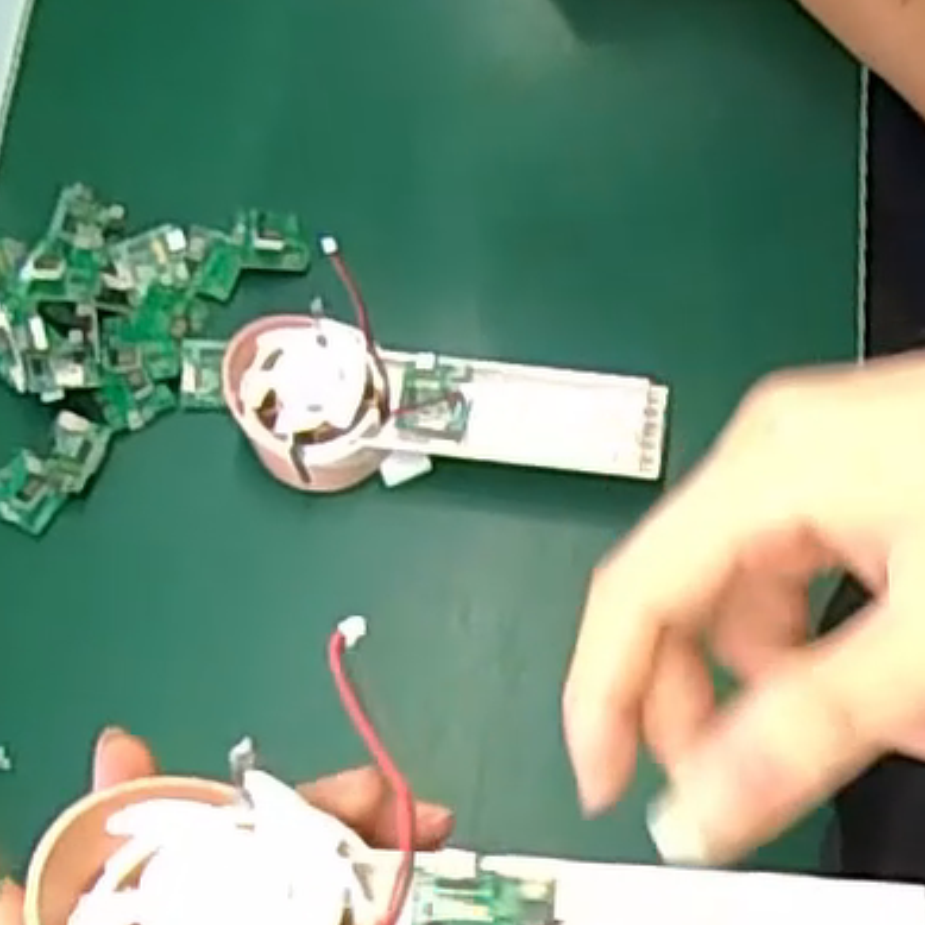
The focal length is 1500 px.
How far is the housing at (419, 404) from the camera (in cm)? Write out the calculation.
Endpoints: (221, 393), (664, 449)
Physical size ≈ 18.4 cm
Size in pixels = √((664 − 221)² + (449 − 393)²) = 447 px
Distance = focal length × physical size / size in pixels = 1500 × 18.4 / 447 = 61.7 cm
